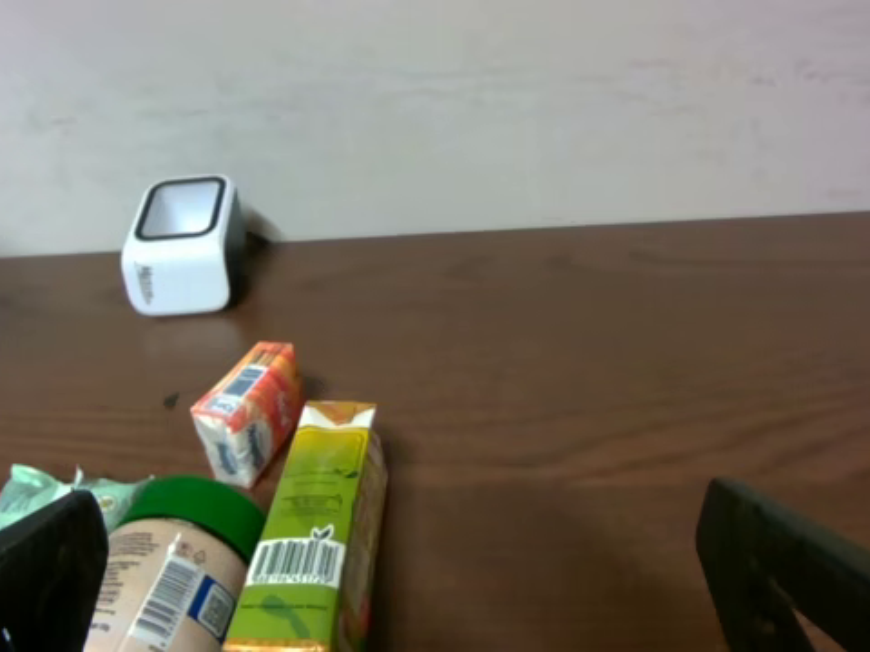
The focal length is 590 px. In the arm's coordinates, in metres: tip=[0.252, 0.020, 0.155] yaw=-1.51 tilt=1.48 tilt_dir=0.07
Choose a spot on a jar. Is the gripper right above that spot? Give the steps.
Jar: pixel (185, 536)
Spot straight below the gripper: below the image
Offset right in the image ≈ -0.090 m
Offset up in the image ≈ 0.089 m
Image right, in the arm's axes = (cos(yaw), sin(yaw)) = (cos(-1.51), sin(-1.51)) = (0.061, -0.998)
Image up, in the arm's axes = (-sin(yaw), cos(yaw)) = (0.998, 0.061)
Move = offset right × image right + offset up × image up = -0.090 × (0.061, -0.998) + 0.089 × (0.998, 0.061) = (0.083, 0.095) m
Target = tip + move = (0.252, 0.020) + (0.083, 0.095) = (0.335, 0.115) m
Length of the move = √(0.083² + 0.095²) = 0.126 m
Lined up (within 0.02 m)? 0.126 ≥ 0.02, so no
